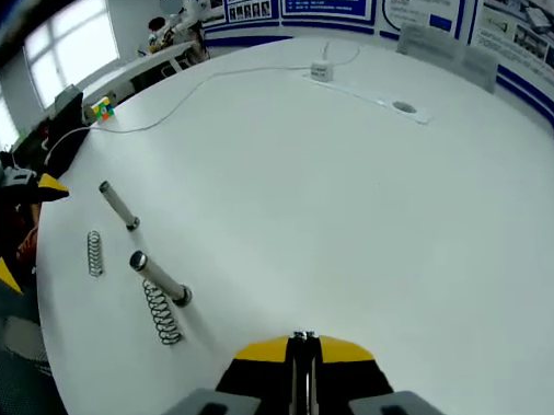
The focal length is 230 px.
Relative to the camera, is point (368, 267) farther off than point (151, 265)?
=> yes
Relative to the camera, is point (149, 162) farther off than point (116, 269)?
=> yes
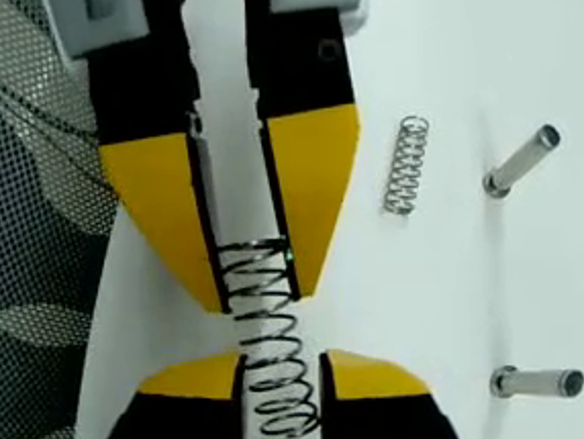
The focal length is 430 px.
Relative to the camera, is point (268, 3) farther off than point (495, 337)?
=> no
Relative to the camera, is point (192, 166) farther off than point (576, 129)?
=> no
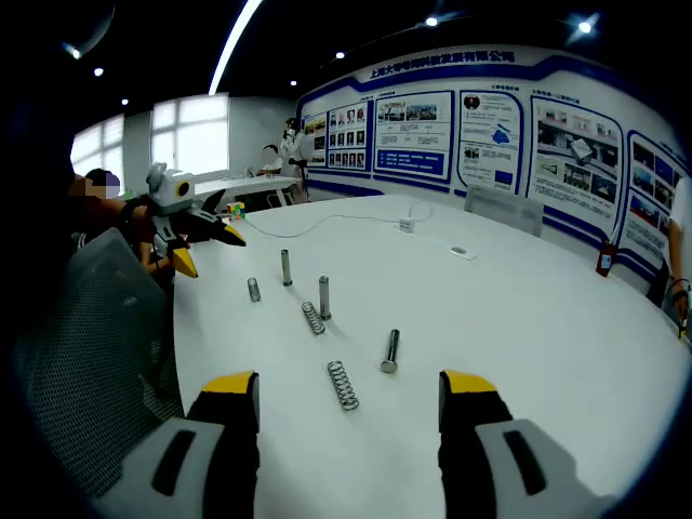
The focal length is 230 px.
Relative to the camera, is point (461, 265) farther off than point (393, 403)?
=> yes
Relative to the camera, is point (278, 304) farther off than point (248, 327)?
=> yes
